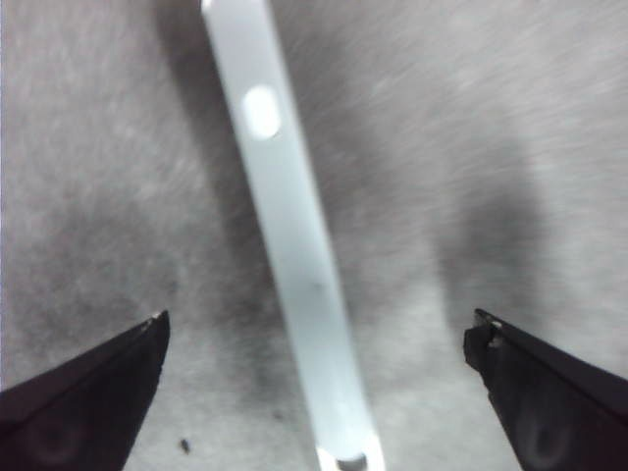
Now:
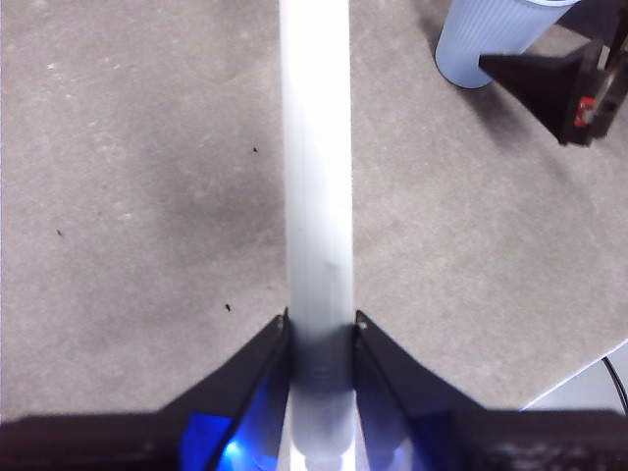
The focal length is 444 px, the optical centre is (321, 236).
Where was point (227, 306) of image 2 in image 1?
[183, 443]
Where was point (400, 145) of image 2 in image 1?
[610, 118]
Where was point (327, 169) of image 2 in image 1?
moved
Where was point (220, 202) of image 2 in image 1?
[195, 210]
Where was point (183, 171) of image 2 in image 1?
[125, 128]
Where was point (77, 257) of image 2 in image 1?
out of view
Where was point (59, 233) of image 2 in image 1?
out of view
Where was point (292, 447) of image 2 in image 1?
moved
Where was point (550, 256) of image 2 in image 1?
out of view
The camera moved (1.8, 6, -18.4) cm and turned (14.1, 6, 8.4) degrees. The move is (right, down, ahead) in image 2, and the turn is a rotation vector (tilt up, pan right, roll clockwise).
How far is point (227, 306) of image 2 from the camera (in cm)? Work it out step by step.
Same point in image 1: (183, 443)
Lens distortion: small
With the camera's turn undone = (183, 443) rotated by (-14.1, -6, -8.4) degrees = (148, 637)
Parallax in y = 637 - 306 = 331 px
Pixels from centre = 637 - 236 = 401 px
Depth = (focal length × move down - pixels from centre × move ahead) / parallax = (444 × 6 - 401 × (-18.4)) / 331 = (2664 - (-7378.4)) / 331 = 10042.4 / 331 = 30.3 cm
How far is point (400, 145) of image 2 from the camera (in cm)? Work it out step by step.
Same point in image 1: (610, 118)
Lens distortion: small
With the camera's turn undone = (610, 118) rotated by (-14.1, -6, -8.4) degrees = (527, 200)
Parallax in x = 527 - 400 = 127 px
Pixels from centre = 527 - 321 = 206 px
Depth = (focal length × move right - pixels from centre × move ahead) / parallax = (444 × 1.8 - 206 × (-18.4)) / 127 = (799.2 - (-3790.4)) / 127 = 4589.6 / 127 = 36.1 cm
